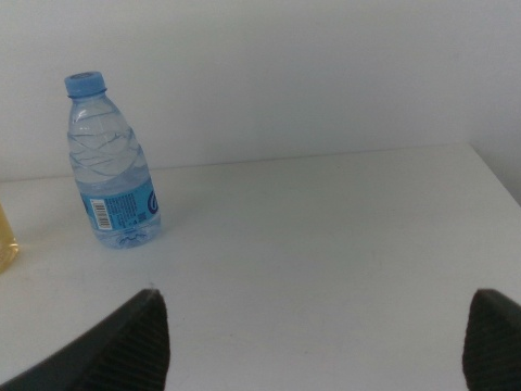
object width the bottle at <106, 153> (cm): 6.4
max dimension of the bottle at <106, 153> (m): 0.164
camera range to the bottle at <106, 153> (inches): 17.3
